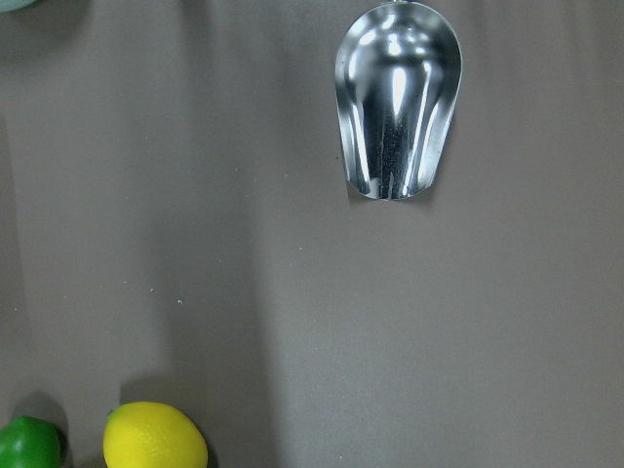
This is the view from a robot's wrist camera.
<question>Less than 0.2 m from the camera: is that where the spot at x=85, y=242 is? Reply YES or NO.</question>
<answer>NO</answer>
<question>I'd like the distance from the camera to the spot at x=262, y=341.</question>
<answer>around 38.8 cm</answer>
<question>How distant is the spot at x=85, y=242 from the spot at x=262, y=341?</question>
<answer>around 17.8 cm</answer>
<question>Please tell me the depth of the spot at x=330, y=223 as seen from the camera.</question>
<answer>around 38.4 cm</answer>
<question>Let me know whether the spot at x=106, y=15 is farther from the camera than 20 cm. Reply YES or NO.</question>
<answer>YES</answer>
